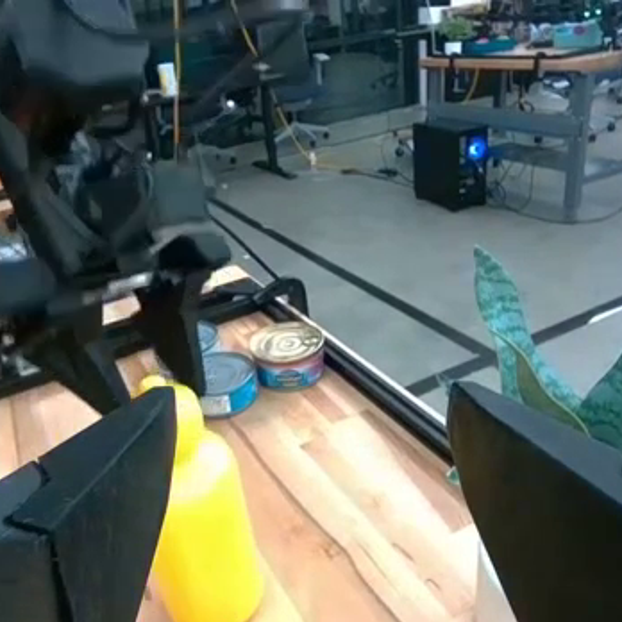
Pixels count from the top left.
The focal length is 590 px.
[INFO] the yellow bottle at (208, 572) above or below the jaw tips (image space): Below.
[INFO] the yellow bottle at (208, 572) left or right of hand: Left.
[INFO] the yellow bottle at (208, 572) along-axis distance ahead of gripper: 190 mm.
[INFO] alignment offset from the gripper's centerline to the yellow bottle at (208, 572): 51 mm to the left, 223 mm down.
